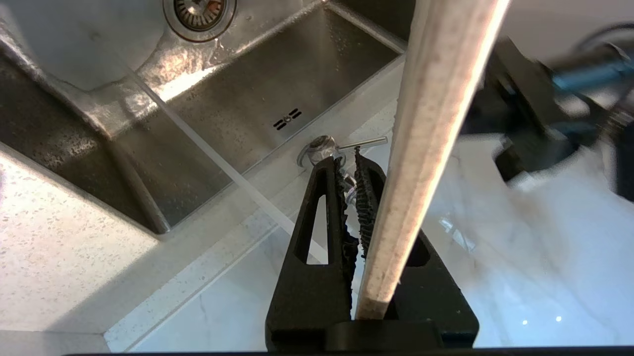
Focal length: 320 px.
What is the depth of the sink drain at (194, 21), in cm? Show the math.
Physical size ≈ 9.9 cm
Edges: (167, 21), (231, 21)
Size in pixels = 231 − 167 = 64 px
Distance = focal length × physical size / size in pixels = 320 × 9.9 / 64 = 49.5 cm
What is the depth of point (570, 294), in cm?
46.3
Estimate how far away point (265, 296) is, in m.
0.487
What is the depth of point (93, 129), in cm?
46.6
